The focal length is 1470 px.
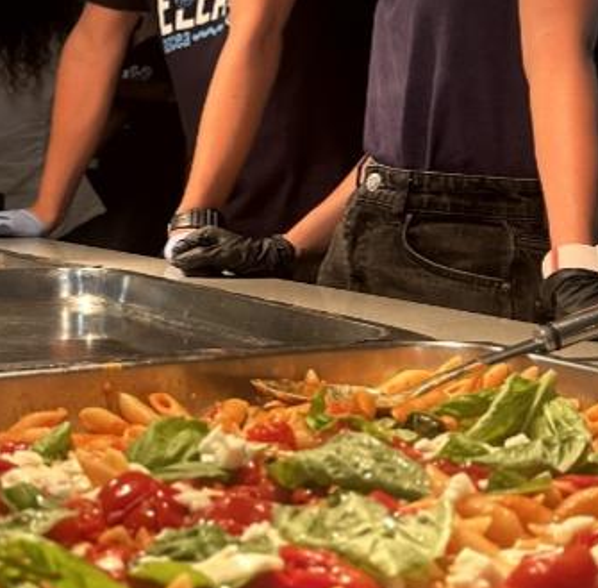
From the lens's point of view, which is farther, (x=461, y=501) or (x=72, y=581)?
(x=461, y=501)

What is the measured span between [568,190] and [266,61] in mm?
1008

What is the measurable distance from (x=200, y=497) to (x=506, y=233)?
3.80 ft

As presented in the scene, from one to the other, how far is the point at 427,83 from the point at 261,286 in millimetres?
469

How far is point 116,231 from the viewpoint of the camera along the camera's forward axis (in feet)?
14.1

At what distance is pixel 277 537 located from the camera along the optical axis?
40.6 inches

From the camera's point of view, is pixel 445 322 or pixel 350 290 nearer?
pixel 445 322

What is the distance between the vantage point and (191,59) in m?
3.12

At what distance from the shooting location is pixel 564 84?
195 cm

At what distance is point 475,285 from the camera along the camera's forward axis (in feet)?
7.09

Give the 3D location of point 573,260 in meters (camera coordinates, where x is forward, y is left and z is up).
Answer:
(1.81, -0.34, 0.04)

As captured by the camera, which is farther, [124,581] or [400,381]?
[400,381]

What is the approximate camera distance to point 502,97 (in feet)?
7.37

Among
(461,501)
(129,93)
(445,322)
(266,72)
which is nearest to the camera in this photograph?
(461,501)

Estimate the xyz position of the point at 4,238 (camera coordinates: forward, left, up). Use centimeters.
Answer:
(278, 56, 11)

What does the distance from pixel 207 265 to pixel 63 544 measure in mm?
1199

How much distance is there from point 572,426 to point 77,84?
2119 mm

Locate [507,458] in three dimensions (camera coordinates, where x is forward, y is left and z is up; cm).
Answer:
(123, -17, -14)

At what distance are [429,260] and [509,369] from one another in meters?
0.71

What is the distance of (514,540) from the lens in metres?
1.07

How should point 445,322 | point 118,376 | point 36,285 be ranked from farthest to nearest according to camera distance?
1. point 36,285
2. point 445,322
3. point 118,376

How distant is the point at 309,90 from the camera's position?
3079 millimetres

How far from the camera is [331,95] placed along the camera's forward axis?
311 centimetres
